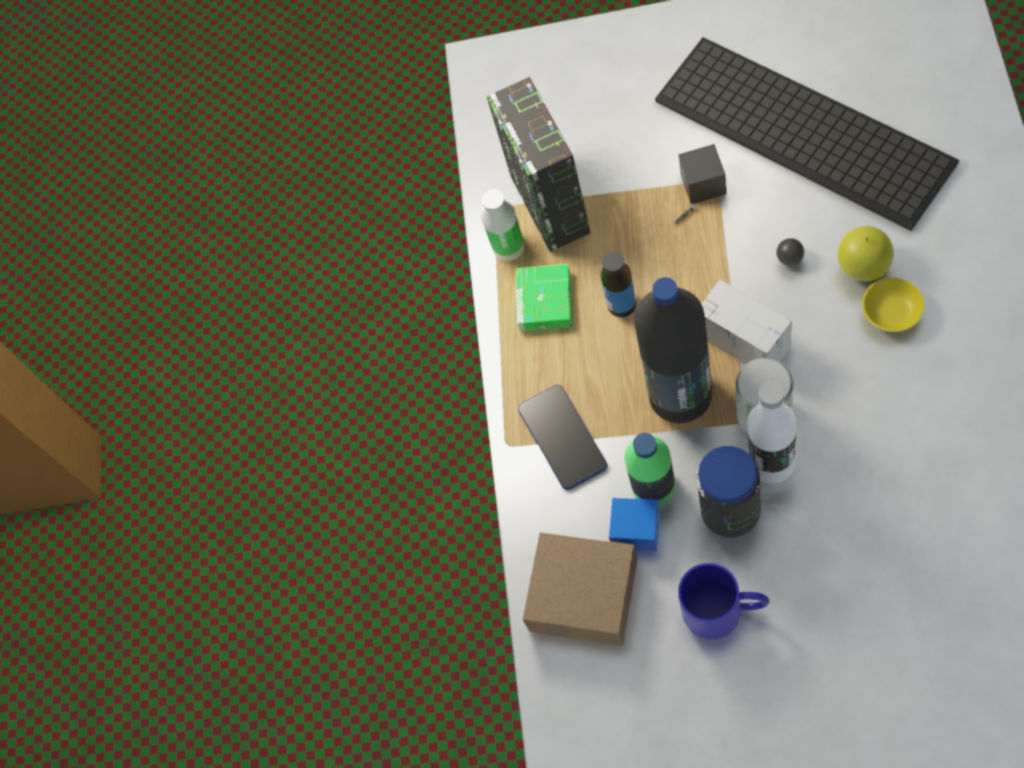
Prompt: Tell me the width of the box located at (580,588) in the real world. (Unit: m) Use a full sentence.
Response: The box located at (580,588) has a width of 0.13 meters.

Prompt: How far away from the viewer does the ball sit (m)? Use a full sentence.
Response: The camera sees the ball at a depth of 2.09 meters.

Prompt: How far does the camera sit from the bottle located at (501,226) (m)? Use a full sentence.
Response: The range from the camera to the bottle located at (501,226) is 2.11 meters.

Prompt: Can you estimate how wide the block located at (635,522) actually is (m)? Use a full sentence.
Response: The physical width of the block located at (635,522) comes out to 0.06 meters.

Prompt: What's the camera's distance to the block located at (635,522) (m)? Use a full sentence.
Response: The block located at (635,522) is at a depth of 1.95 meters.

